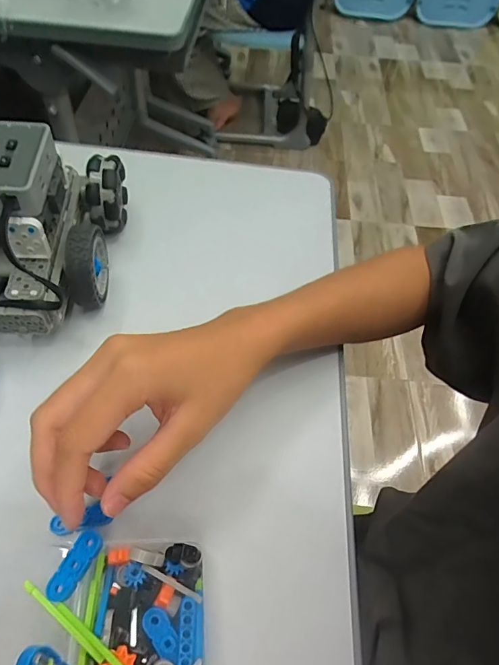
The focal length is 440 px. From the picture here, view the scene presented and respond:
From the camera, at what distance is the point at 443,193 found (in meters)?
1.614

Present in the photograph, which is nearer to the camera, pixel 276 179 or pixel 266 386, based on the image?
pixel 266 386

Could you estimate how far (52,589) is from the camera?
0.657 ft

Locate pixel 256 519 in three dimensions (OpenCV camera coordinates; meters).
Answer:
(0.004, 0.120, 0.267)

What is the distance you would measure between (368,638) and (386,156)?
5.493 feet

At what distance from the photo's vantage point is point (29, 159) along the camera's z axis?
0.297 m

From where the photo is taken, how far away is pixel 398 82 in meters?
2.138

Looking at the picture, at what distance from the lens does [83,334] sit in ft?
1.099

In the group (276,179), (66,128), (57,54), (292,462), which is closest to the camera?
(292,462)

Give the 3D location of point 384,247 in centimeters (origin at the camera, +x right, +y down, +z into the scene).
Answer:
(40.1, -24.6, 139.1)

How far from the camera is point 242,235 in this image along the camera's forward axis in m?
0.557

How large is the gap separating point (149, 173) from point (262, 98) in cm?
150.3

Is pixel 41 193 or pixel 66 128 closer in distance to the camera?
pixel 41 193

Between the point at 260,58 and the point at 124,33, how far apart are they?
1.588 metres

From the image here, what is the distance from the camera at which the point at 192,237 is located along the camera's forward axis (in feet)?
1.846

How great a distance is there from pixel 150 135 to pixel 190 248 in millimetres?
990

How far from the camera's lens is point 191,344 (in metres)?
0.235

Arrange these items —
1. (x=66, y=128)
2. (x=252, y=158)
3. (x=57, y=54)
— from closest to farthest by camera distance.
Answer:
(x=57, y=54)
(x=66, y=128)
(x=252, y=158)

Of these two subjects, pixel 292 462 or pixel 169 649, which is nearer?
pixel 169 649

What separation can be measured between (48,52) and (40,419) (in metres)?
0.756

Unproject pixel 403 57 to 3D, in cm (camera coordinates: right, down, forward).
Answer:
(70.4, -125.4, 224.3)

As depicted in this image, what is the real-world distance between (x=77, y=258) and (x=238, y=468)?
0.184m

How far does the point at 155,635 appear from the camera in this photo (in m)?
0.202
